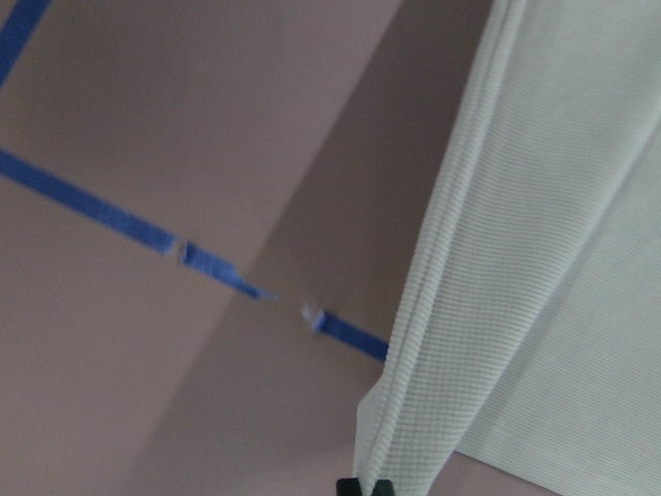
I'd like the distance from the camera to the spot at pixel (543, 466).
around 24.1 centimetres
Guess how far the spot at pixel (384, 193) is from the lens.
around 24.1 centimetres
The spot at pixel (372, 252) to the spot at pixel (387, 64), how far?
around 9.2 centimetres
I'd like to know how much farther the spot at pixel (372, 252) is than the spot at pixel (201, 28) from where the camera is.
around 3.2 centimetres
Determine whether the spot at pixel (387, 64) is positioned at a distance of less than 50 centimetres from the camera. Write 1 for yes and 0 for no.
1
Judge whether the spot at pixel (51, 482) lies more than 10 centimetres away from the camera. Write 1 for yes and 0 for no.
1
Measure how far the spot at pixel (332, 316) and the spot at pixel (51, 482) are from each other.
around 15.6 centimetres
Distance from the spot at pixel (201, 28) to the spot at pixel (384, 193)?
around 11.3 centimetres
